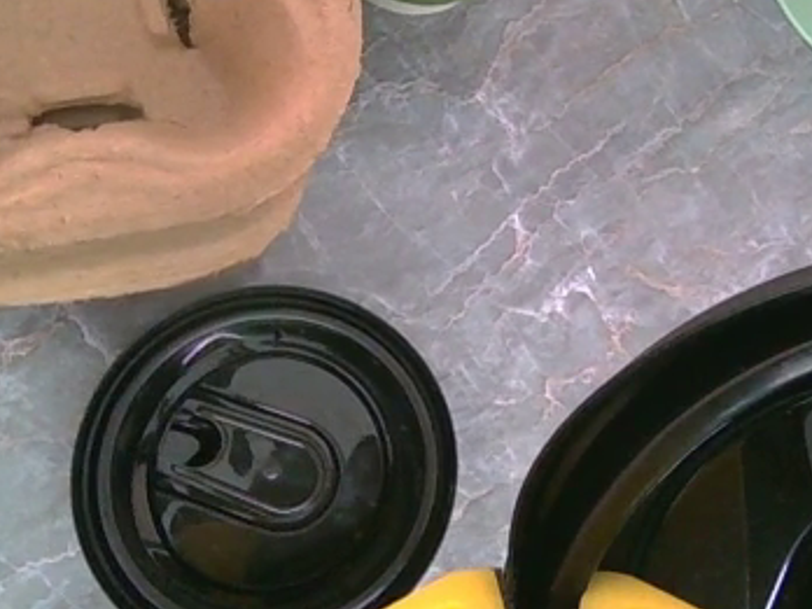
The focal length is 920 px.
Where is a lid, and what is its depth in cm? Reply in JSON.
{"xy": [269, 463], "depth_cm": 23.5}
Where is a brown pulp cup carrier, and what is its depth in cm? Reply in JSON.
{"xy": [78, 1], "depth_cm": 19.4}
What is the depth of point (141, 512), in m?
0.215
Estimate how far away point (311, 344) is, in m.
0.235
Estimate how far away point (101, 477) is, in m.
0.208
